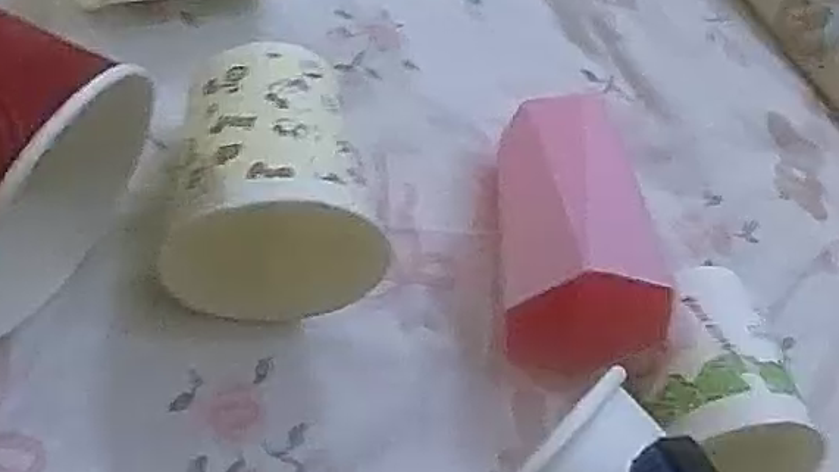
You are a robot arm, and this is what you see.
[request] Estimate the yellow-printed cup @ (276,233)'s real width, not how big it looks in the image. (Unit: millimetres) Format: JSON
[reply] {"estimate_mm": 62}
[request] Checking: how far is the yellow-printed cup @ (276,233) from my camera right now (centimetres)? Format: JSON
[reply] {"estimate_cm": 26.4}
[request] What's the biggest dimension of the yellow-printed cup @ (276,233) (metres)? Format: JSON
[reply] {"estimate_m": 0.088}
